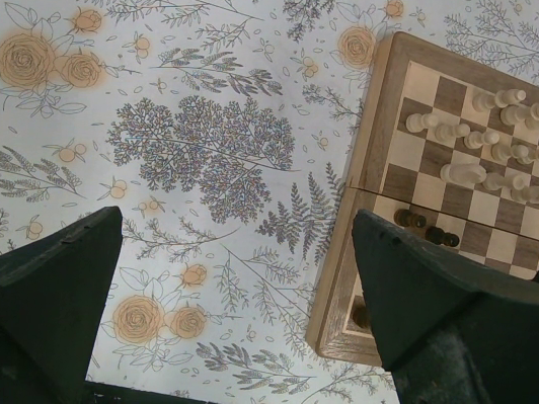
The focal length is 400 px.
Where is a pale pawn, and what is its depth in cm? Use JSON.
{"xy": [416, 123], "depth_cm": 33.9}
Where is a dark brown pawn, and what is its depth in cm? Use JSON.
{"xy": [403, 217], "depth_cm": 33.7}
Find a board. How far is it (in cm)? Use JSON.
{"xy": [509, 236], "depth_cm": 36.8}
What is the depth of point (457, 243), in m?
0.33
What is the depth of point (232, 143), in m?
0.33
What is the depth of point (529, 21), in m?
0.41
